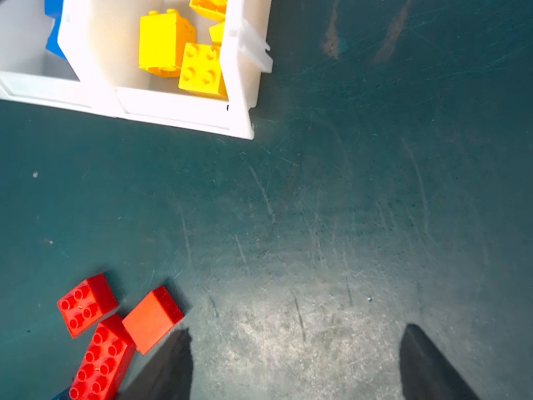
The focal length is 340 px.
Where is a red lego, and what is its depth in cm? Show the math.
Location: (87, 303)
Edges: (75, 288), (98, 320)
Size in pixels = sqrt((98 - 75)^2 + (320 - 288)^2) = 39 px
True size: about 3.3 cm
Depth = focal length * true size / size in pixels = 340 * 3.3 / 39 = 28.8 cm
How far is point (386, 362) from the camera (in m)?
0.249
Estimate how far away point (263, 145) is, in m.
0.279
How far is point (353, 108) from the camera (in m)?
0.264
